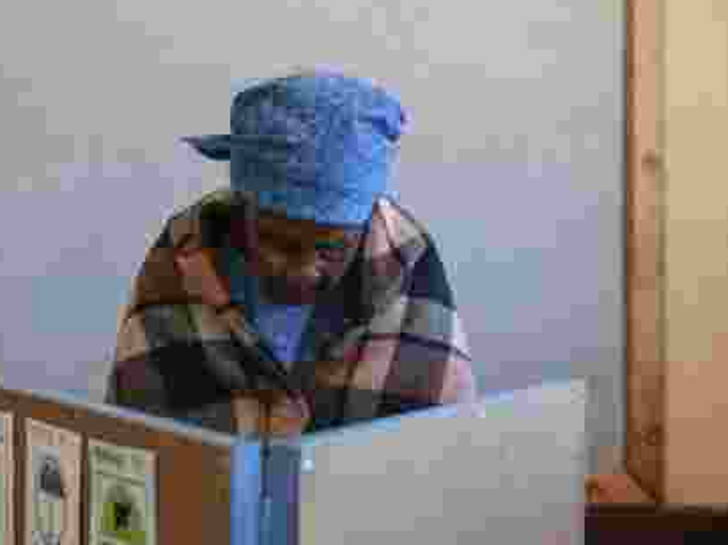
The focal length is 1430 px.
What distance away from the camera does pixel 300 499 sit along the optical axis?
115 cm

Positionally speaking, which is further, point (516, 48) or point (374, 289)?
point (516, 48)

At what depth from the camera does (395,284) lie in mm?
1741

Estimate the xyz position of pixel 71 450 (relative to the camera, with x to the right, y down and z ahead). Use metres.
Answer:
(-0.28, 0.17, 1.38)

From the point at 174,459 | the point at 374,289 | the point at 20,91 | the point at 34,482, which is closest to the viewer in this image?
the point at 174,459

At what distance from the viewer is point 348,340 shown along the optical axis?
68.3 inches

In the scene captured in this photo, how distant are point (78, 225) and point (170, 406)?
892 millimetres

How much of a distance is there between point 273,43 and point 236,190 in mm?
967

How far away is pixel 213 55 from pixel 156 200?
0.89ft

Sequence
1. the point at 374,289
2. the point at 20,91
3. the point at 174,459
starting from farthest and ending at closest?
1. the point at 20,91
2. the point at 374,289
3. the point at 174,459

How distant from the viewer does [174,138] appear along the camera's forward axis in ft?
8.32

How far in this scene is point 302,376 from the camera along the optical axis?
5.71 feet

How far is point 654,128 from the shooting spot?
254cm

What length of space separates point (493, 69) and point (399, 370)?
0.99 metres

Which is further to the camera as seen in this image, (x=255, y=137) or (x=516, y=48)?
(x=516, y=48)

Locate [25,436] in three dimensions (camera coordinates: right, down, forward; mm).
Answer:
(-349, 169, 1466)

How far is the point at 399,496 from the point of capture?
4.26 ft

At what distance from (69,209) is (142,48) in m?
0.31

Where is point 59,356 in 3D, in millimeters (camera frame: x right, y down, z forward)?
(-541, 150, 2533)

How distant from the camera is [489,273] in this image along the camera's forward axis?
256 centimetres

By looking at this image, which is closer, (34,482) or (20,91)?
(34,482)

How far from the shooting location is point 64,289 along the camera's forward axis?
253 cm

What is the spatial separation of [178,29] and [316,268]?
3.29 ft
